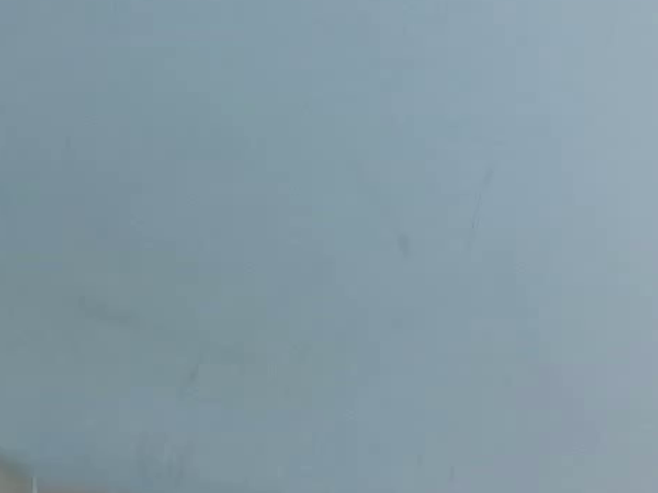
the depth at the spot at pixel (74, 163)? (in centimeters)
That's 73.8 cm.

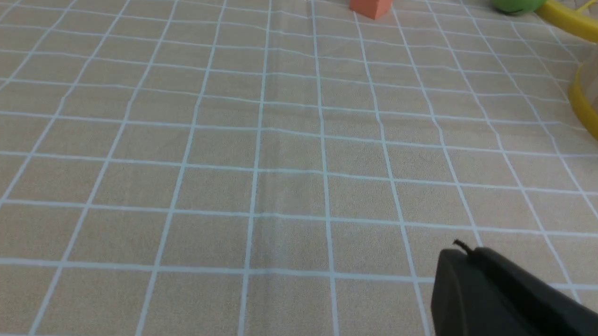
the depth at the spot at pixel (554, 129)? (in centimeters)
That's 37.6 cm.

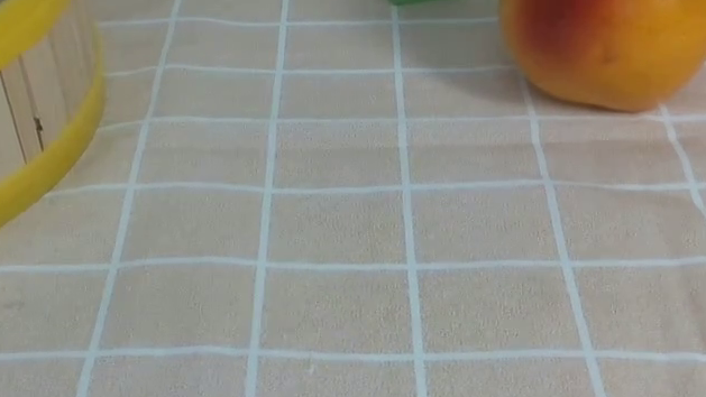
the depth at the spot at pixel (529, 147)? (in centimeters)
That's 37.8 cm.

